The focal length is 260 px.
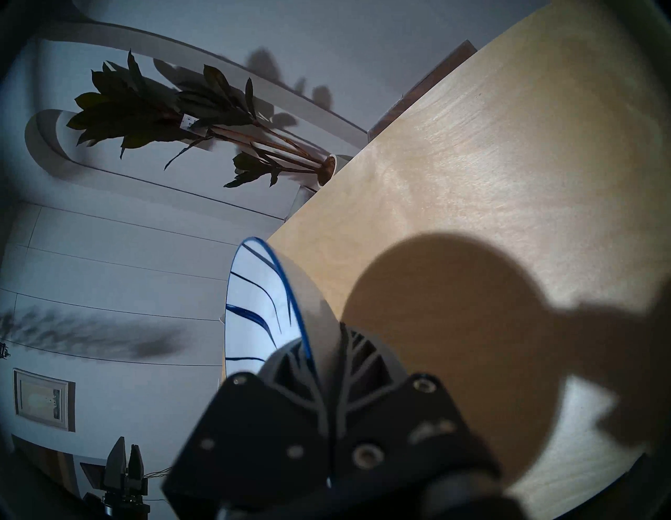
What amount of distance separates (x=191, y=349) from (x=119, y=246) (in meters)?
1.11

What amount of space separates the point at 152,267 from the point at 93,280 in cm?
50.4

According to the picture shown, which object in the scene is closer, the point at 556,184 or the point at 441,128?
the point at 556,184

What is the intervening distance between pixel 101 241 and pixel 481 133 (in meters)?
2.76

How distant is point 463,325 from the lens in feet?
0.55

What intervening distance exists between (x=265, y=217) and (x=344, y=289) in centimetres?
237.8

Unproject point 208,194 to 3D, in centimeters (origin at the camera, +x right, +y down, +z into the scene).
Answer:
(-109.6, -58.5, 217.9)

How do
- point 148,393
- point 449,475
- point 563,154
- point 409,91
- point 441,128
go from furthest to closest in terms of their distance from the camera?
1. point 148,393
2. point 409,91
3. point 441,128
4. point 563,154
5. point 449,475

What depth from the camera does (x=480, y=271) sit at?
0.16m

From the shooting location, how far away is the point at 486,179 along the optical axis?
6.62 inches

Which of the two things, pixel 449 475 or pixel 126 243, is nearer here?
pixel 449 475

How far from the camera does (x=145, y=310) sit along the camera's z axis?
2000mm

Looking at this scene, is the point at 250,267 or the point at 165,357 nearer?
the point at 250,267

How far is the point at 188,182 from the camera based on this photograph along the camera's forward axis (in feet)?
6.63

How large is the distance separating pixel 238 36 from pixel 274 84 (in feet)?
1.01

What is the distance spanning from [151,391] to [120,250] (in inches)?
48.44

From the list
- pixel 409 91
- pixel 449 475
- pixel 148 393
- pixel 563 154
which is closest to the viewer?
pixel 449 475

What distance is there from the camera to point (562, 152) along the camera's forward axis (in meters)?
0.13

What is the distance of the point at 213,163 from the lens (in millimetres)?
1856

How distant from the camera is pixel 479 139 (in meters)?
0.18

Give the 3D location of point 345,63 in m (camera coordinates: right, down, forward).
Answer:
(0.071, -1.033, 1.222)

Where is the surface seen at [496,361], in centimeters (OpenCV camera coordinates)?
(10.0, 6.2, 14.4)

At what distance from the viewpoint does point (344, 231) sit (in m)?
0.30
